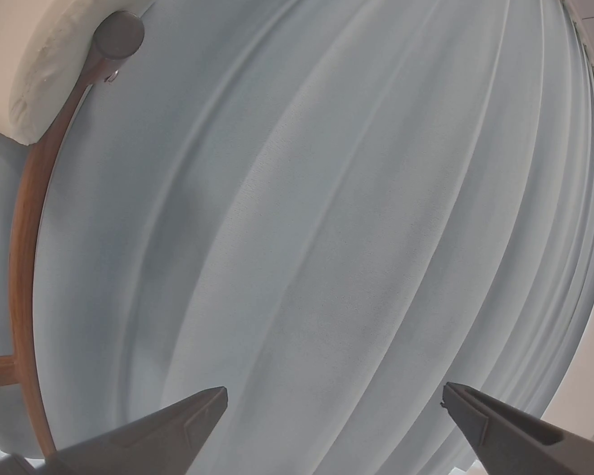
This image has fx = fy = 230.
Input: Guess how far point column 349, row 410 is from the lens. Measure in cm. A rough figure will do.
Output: 23
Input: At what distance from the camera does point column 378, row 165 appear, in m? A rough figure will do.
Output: 0.29
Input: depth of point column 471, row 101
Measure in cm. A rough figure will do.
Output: 25
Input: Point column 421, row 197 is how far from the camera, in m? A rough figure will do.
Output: 0.25
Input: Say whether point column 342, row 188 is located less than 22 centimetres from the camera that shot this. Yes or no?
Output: no
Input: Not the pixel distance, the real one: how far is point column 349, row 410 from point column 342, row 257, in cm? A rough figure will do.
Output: 19
